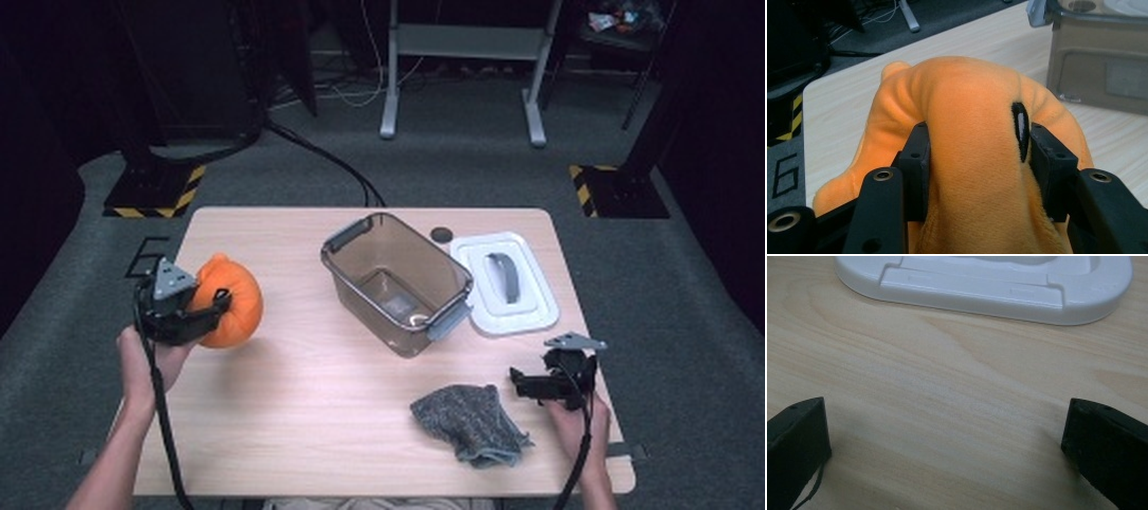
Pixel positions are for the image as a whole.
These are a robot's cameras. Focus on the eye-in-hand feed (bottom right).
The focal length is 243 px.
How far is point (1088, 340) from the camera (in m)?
0.122
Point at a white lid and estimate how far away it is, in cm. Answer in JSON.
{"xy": [989, 284], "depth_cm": 12.5}
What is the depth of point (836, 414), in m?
0.104
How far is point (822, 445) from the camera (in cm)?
7.7
